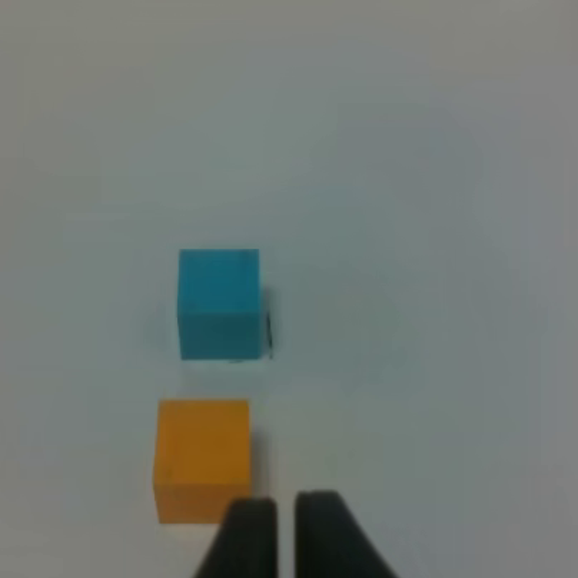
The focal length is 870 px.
would 12 centimeters of forward travel leave the gripper short of the blue cube at (219, 299)
(yes/no)
Yes
can u tell if the small orange cube at (203, 474) is left or right of gripper
Left
How far should the end effector advance along its axis to be level with the small orange cube at (203, 474), in cm?
21 centimeters
